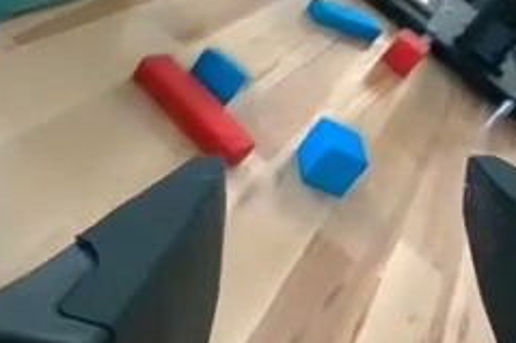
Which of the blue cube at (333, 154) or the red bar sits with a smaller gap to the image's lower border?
the blue cube

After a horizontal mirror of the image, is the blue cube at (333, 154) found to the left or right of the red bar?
left

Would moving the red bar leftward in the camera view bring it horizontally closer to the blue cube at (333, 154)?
no

